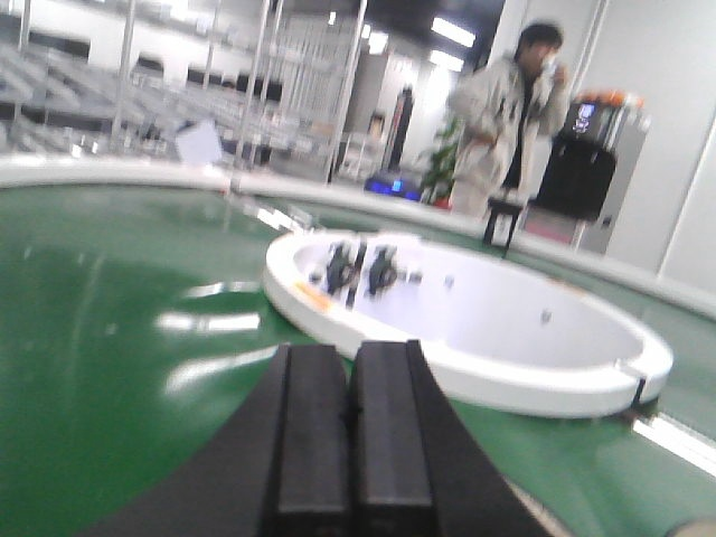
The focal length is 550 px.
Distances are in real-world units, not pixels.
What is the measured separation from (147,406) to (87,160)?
0.850 metres

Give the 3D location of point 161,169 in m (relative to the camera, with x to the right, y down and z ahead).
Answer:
(-0.422, -0.175, 1.245)

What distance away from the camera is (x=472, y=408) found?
55.2cm

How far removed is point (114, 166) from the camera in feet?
3.794

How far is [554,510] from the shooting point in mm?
425

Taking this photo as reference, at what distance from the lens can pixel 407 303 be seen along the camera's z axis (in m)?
1.100

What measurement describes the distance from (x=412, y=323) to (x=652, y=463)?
1.974 feet

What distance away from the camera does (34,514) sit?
0.308 metres

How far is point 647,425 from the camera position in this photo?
62.1cm

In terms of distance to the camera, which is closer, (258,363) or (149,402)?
(149,402)

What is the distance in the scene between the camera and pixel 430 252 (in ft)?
3.569

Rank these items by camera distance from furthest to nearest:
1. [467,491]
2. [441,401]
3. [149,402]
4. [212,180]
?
[212,180]
[149,402]
[441,401]
[467,491]

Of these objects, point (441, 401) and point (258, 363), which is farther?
point (258, 363)

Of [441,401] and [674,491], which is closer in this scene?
[441,401]

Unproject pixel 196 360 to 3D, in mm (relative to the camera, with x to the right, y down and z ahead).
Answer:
(-142, 108, 517)

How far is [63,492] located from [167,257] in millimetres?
475

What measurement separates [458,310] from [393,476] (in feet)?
3.459

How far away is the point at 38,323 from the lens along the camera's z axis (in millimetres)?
514

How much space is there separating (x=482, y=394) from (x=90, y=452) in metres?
0.362

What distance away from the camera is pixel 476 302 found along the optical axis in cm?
110.1

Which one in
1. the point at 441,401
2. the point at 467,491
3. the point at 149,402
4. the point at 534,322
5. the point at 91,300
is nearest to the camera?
the point at 467,491

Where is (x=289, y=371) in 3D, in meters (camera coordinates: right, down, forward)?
(-0.012, 0.025, 0.109)

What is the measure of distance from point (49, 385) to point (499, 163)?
2.591m
